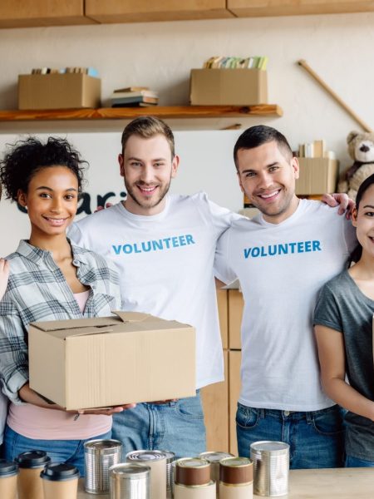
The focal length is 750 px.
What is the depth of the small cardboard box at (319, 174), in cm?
384.0
